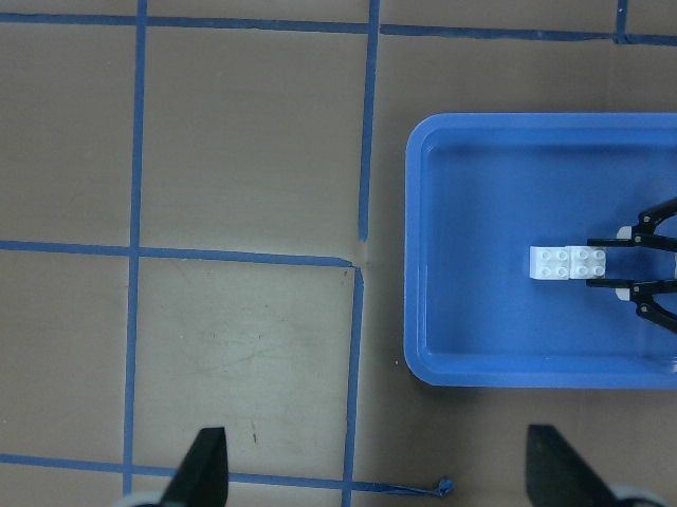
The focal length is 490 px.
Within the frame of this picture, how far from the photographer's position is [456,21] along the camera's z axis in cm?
49.5

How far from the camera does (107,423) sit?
21.13 inches

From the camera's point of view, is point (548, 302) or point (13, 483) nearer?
point (548, 302)

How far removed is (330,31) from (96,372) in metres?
0.440

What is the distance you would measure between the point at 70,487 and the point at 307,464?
267 millimetres

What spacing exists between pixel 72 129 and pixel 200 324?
24.8 centimetres

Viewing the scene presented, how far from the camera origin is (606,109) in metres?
0.493

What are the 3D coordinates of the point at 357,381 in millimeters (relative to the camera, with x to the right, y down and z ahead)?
(17, 134, 521)

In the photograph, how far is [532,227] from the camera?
0.502 m

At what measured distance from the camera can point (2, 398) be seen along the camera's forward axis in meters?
0.541

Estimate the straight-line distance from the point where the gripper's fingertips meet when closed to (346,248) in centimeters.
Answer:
35.9

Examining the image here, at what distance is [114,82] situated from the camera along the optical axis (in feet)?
1.691

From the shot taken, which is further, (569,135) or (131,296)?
(131,296)

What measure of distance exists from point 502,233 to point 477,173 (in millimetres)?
67

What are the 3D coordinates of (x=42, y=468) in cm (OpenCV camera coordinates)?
(-33.2, 23.7, 54.3)

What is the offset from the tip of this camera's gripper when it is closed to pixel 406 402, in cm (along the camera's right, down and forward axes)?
(5.7, 9.9, 35.9)

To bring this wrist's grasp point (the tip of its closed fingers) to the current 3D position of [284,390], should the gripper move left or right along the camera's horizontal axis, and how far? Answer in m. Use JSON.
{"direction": "left", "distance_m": 0.074}

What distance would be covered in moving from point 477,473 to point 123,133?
52.1 centimetres

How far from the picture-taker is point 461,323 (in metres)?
0.511

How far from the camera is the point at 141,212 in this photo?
0.522 m

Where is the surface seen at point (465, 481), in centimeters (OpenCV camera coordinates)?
(13.3, 24.0, 52.1)

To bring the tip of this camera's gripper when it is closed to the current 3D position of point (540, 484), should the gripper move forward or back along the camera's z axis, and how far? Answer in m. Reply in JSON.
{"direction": "back", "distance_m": 0.025}

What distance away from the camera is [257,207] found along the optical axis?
51.6cm

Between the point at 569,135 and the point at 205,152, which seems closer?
the point at 569,135

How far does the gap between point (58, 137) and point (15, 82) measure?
7.5 cm
